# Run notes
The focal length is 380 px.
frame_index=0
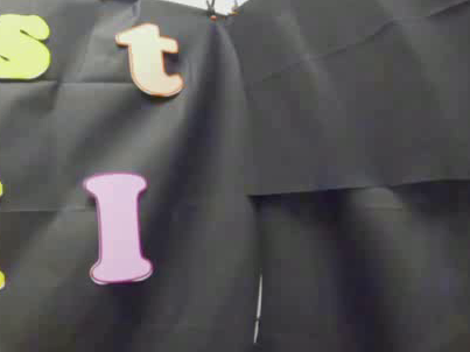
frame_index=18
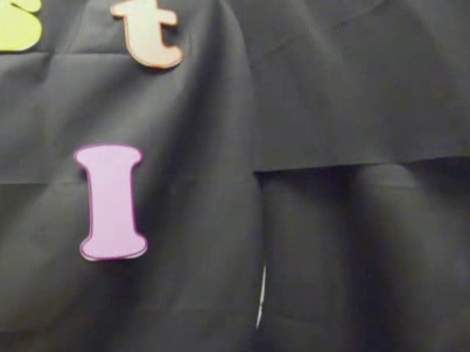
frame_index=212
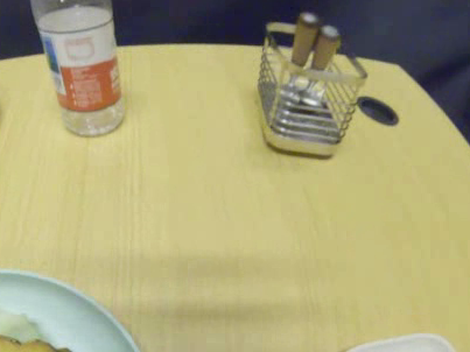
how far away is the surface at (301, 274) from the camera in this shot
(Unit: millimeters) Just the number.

277

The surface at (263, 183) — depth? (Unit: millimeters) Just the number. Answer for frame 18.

1107

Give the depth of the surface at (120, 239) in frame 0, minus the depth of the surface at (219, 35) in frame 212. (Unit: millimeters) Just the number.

258

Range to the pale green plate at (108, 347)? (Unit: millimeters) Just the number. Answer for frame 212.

186

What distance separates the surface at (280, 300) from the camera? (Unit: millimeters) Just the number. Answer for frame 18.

967

